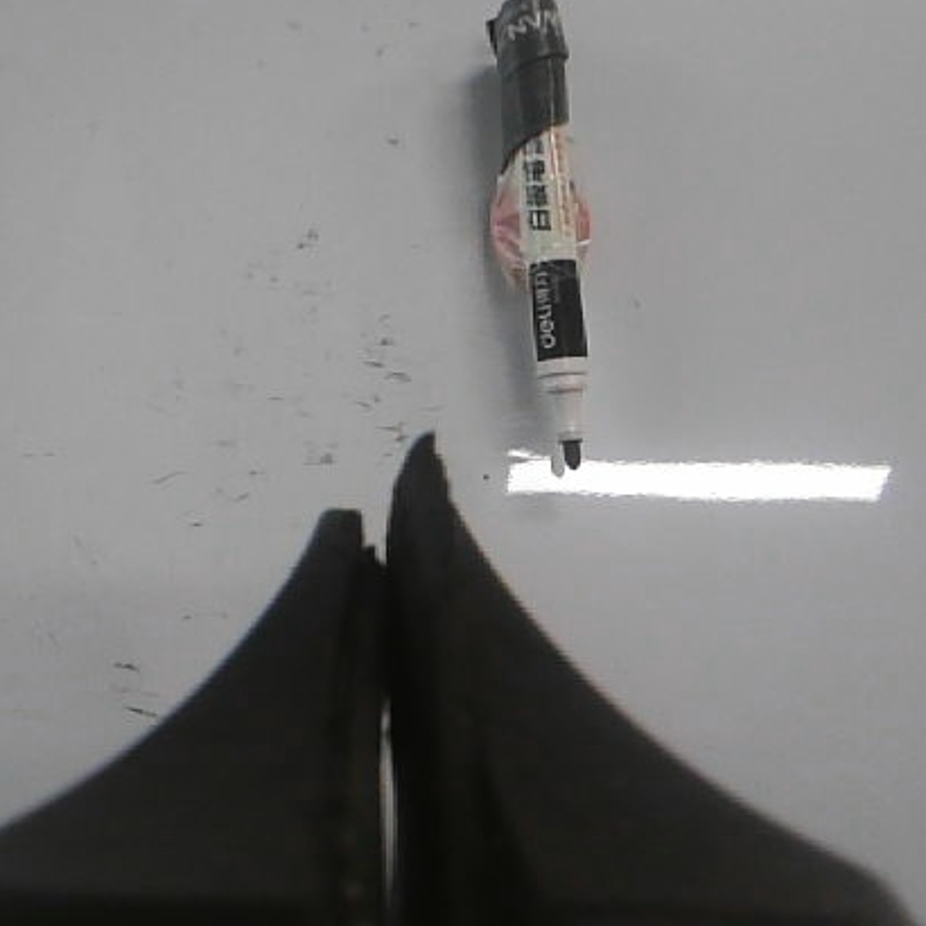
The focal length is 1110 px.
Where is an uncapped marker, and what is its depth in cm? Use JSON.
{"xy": [540, 226], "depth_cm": 31.5}
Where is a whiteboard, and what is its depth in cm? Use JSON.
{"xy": [7, 179], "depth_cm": 34.9}
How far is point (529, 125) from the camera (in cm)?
31.8
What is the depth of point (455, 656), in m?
0.082
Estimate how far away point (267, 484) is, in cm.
33.0
